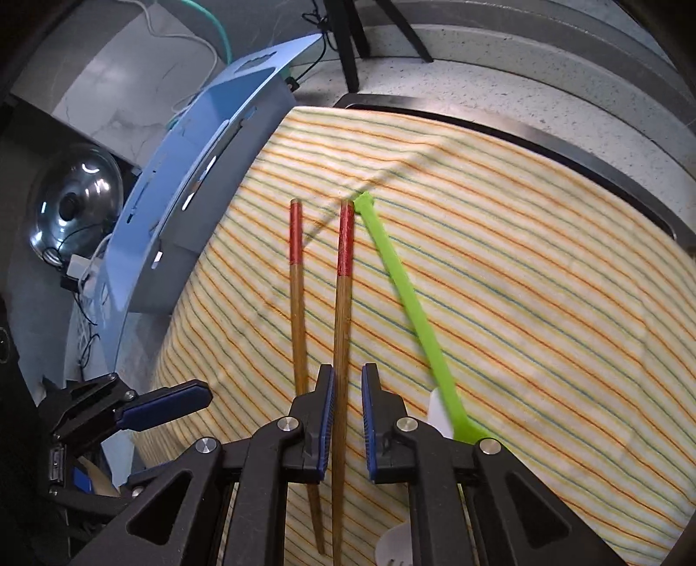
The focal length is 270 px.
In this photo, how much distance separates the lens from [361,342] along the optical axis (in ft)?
0.436

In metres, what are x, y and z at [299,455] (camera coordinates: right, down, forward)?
(-0.015, 0.045, 0.070)

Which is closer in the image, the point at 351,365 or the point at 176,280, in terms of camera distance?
the point at 351,365

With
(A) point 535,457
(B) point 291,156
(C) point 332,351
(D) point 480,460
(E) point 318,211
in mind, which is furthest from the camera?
(B) point 291,156

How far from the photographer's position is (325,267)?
0.152 metres

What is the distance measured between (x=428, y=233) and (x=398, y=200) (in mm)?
27

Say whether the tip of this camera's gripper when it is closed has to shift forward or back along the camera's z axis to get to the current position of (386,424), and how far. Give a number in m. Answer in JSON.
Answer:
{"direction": "back", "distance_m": 0.048}

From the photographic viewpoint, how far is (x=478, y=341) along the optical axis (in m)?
0.110

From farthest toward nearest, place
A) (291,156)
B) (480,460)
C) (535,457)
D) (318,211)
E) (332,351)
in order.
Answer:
1. (291,156)
2. (318,211)
3. (332,351)
4. (535,457)
5. (480,460)

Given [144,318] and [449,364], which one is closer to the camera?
[449,364]

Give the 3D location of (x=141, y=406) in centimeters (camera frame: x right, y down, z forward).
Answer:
(-10.7, 5.3, 10.0)

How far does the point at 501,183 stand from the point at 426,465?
13.9cm

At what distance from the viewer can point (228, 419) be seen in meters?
0.156

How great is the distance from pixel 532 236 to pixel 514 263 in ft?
0.062

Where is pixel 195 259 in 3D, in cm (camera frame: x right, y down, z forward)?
(-13.9, -3.9, 21.3)

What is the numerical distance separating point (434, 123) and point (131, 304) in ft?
0.866

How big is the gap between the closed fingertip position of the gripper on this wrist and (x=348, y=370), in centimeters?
0.5

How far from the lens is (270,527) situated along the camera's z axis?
0.041 metres

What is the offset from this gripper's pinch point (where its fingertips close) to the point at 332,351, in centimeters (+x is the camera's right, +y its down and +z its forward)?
(-1.0, -1.1, 0.9)

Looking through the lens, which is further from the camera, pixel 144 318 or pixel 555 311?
pixel 144 318

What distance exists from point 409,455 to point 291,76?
47.7 centimetres

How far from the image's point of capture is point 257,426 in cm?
14.6

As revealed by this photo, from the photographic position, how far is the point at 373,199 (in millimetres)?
148

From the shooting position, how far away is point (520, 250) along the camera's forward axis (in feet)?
0.360

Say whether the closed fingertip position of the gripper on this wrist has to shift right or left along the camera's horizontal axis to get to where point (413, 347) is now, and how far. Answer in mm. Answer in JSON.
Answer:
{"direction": "right", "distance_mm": 29}

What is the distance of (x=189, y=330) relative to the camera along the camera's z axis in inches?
7.23

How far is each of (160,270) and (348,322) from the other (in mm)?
170
